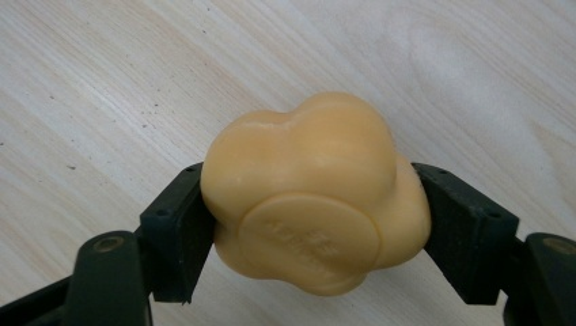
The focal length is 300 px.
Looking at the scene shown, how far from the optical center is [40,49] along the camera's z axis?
150mm

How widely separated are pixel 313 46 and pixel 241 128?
0.081m

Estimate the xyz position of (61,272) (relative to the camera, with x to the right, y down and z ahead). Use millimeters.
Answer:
(-122, 59, 158)

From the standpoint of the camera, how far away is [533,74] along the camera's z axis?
0.430ft

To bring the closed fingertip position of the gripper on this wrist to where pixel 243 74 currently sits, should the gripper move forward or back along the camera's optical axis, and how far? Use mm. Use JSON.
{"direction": "forward", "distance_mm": 30}

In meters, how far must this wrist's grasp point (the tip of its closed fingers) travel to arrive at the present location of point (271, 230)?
0.043

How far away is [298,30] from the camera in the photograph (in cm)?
13.9

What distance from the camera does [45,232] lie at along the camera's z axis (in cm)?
15.7

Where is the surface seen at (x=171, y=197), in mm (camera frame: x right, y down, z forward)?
(-30, 9, 76)

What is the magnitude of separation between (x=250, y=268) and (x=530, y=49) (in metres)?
0.151

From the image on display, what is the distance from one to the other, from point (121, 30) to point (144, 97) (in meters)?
0.035

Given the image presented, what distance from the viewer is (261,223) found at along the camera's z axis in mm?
72

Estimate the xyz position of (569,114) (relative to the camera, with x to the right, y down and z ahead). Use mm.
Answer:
(126, -21, 131)

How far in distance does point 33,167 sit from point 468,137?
0.720 ft

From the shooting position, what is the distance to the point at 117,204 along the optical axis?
153 mm

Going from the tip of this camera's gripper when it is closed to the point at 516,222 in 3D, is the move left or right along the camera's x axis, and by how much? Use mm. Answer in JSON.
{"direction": "right", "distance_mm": 43}

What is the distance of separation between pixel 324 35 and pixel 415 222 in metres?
0.098

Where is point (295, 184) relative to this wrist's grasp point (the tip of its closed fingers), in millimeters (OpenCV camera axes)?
(-7, -2, -45)

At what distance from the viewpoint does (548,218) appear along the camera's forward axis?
134mm

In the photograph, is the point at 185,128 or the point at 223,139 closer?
the point at 223,139

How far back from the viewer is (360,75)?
138 millimetres

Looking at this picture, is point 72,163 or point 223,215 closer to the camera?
point 223,215

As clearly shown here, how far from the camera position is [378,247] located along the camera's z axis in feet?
0.238

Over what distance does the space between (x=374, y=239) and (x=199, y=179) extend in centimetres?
5.0
